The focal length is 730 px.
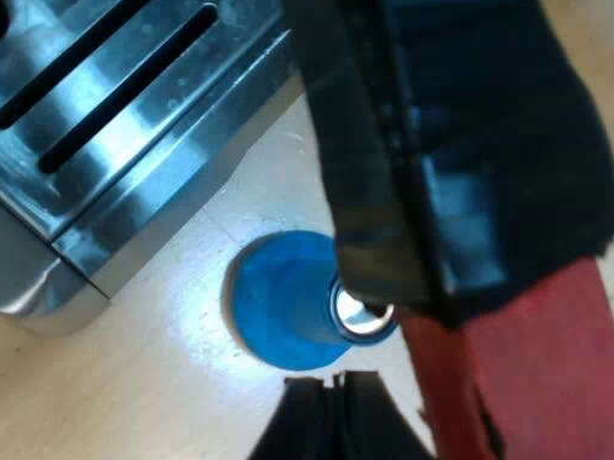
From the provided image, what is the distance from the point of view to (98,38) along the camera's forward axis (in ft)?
0.67

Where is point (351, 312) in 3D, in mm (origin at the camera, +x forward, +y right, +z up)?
(203, 12, -23)

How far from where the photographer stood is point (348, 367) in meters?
0.28

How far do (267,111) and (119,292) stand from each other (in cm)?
7.9

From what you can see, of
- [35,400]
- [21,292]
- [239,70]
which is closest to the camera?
[21,292]

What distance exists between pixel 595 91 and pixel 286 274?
6.79 inches

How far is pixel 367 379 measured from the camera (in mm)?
108

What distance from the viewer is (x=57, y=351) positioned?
0.802 feet

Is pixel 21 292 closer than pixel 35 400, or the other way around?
pixel 21 292

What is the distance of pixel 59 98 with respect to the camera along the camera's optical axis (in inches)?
7.78

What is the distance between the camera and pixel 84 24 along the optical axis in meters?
0.20

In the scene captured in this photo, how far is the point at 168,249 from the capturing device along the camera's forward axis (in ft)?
0.85

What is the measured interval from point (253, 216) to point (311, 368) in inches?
2.35

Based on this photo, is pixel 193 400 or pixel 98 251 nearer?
pixel 98 251

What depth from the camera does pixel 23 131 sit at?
0.19m

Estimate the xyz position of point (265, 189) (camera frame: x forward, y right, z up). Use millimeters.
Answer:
(272, -15, 15)

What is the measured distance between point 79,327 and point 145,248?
1.37 inches

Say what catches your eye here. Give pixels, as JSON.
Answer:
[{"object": "handle", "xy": [487, 132]}]
